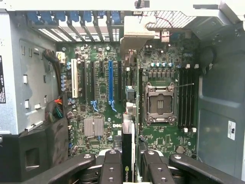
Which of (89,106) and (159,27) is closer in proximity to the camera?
(159,27)

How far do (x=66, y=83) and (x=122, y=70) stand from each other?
0.131 meters

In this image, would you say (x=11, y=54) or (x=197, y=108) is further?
(x=197, y=108)

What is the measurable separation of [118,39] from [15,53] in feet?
0.622

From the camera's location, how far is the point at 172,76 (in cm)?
34.8

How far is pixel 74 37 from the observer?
30.4 cm

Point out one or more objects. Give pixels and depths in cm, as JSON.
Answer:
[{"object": "gpu", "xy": [128, 141], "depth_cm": 12.2}, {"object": "processor socket", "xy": [159, 103], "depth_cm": 35.6}]

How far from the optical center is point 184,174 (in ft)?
0.307

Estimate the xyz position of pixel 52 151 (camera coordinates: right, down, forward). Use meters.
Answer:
(-0.120, 0.100, 0.259)

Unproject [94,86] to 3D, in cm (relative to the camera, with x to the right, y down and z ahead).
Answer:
(-6.3, -1.7, 34.9)

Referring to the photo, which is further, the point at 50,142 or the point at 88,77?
the point at 88,77

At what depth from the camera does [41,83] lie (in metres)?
0.275

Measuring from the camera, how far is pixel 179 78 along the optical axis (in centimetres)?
35.3

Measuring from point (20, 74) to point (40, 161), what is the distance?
5.43 inches

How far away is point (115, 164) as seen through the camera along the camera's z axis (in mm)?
89

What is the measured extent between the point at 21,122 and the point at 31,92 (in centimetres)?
5.2

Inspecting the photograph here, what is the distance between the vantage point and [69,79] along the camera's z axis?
34.6cm

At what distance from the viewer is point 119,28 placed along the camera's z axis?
0.821 ft
